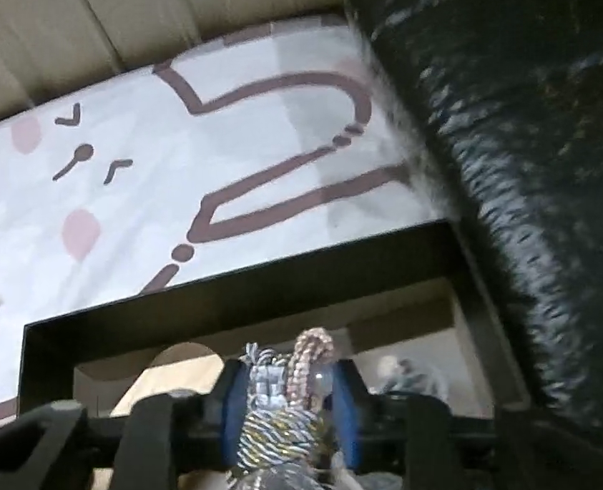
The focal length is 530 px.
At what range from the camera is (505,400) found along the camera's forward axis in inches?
7.31

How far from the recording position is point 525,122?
0.672 feet

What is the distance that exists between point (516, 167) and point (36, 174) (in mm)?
337

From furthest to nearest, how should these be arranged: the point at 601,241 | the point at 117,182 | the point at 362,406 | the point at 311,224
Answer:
the point at 117,182 > the point at 311,224 > the point at 601,241 > the point at 362,406

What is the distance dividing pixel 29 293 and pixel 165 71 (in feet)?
0.645

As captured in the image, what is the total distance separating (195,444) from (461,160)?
0.540ft

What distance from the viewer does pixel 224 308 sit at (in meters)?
0.232

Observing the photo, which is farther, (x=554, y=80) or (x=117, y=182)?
(x=117, y=182)

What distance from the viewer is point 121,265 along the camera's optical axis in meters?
0.306

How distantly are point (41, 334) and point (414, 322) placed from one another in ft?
0.572

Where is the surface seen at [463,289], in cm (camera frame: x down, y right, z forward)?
(1.9, 6.7, 21.4)

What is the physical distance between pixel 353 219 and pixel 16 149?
28.7 centimetres

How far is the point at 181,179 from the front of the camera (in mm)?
333

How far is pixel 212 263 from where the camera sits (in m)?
0.294

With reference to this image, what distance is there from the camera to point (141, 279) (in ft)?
0.977

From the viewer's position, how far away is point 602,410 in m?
0.151

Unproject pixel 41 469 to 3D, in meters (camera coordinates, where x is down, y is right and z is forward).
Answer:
(0.033, -0.037, 0.065)

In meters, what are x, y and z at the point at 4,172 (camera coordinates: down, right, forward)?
(-0.058, -0.239, 0.379)

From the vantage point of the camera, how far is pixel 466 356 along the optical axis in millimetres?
232

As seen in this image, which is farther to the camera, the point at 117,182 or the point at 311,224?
the point at 117,182

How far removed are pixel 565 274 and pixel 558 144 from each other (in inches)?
2.21

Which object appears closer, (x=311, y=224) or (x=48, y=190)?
(x=311, y=224)

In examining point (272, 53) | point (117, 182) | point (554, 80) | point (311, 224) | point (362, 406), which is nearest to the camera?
point (362, 406)
